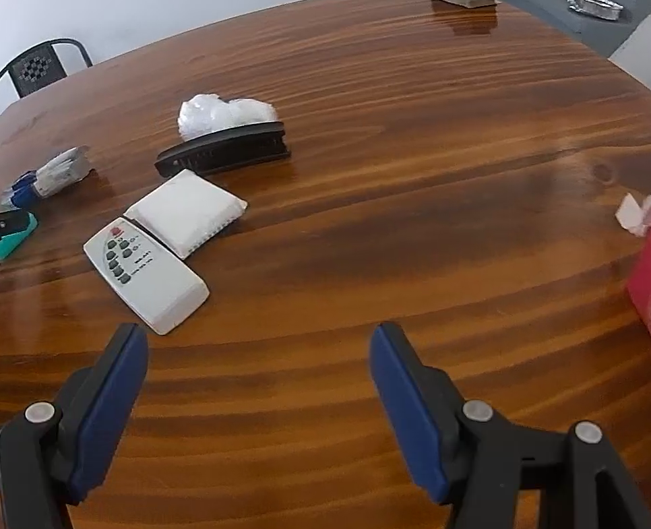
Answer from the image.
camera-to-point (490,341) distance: 6.9 inches.
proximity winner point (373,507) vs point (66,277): Point (373,507).
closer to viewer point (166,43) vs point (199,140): Point (199,140).
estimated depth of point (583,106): 11.3 inches.
